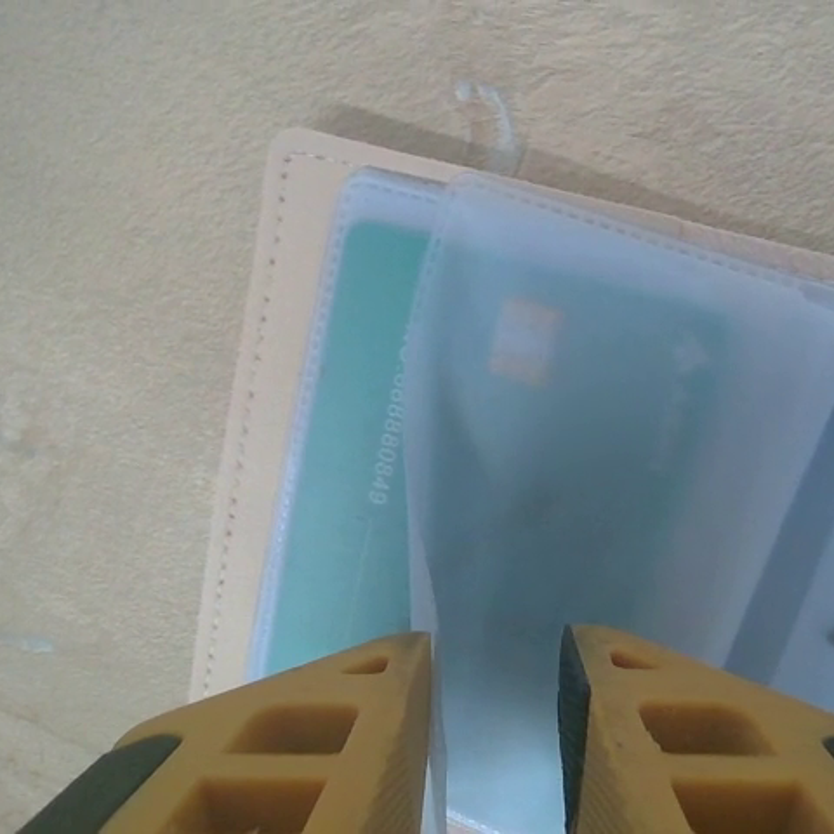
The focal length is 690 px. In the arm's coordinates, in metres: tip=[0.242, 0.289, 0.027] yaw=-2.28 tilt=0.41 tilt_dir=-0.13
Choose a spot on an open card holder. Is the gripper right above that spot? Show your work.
Open card holder: pixel (231, 523)
Spot straight below the gripper: (513, 635)
Error right in the image ≈ -0.052 m
Error up in the image ≈ 0.011 m
Image right, in the arm's axes = (cos(yaw), sin(yaw)) = (cos(-2.28), sin(-2.28)) = (-0.651, -0.759)
Image up, in the arm's axes = (-sin(yaw), cos(yaw)) = (0.759, -0.651)
Move = error right × image right + error up × image up = -0.052 × (-0.651, -0.759) + 0.011 × (0.759, -0.651) = (0.042, 0.032) m
Target = tip + move = (0.242, 0.289) + (0.042, 0.032) = (0.284, 0.321) m
Distance to move = √(0.042² + 0.032²) = 0.053 m
Lined up (within 0.02 m)? 0.053 ≥ 0.02, so no
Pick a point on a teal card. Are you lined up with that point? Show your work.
Teal card: pixel (348, 471)
Spot straight below the gripper: (513, 635)
Error right in the image ≈ -0.027 m
Error up in the image ≈ 0.023 m
Image right, in the arm's axes = (cos(yaw), sin(yaw)) = (cos(-2.28), sin(-2.28)) = (-0.651, -0.759)
Image up, in the arm's axes = (-sin(yaw), cos(yaw)) = (0.759, -0.651)
Move = error right × image right + error up × image up = -0.027 × (-0.651, -0.759) + 0.023 × (0.759, -0.651) = (0.035, 0.006) m
Target = tip + move = (0.242, 0.289) + (0.035, 0.006) = (0.277, 0.295) m
Distance to move = √(0.035² + 0.006²) = 0.036 m
Lined up (within 0.02 m)? 0.036 ≥ 0.02, so no
